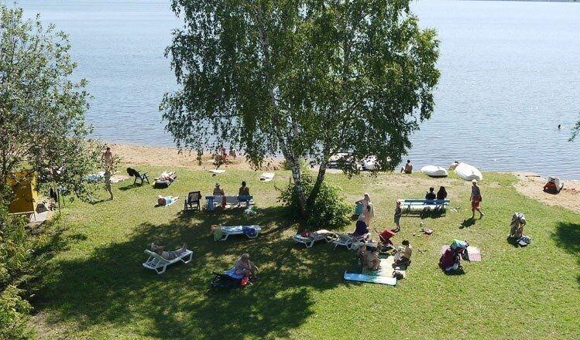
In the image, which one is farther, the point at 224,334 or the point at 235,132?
the point at 235,132

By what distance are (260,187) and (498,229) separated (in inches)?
481

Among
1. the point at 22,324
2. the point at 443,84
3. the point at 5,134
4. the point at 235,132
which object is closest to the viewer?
the point at 22,324

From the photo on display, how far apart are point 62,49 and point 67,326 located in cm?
990

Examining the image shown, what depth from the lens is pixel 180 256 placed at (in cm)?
1745

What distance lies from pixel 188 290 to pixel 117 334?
2768 mm

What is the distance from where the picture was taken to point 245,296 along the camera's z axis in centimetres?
1532

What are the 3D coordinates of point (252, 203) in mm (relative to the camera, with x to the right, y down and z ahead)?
(-1685, 1534, 23170)

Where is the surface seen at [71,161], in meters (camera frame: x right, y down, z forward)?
(-7.78, -0.33, 18.41)

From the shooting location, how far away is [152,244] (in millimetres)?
17600

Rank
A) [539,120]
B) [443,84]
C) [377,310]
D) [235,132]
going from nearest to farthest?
[377,310]
[235,132]
[539,120]
[443,84]

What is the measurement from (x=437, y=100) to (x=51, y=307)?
6049 cm

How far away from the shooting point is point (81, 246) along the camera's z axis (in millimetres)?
18989

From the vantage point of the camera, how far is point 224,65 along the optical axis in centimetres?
1950

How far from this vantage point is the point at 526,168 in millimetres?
39944

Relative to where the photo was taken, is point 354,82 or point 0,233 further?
point 354,82

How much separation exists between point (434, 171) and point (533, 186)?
5416mm

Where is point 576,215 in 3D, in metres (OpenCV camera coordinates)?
(13.16, 2.12, 22.46)

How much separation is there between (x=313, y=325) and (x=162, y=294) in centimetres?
488

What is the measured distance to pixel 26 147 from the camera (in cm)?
1786

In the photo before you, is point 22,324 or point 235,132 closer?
point 22,324

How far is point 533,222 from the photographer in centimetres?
2115

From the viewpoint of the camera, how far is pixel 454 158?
42.7m
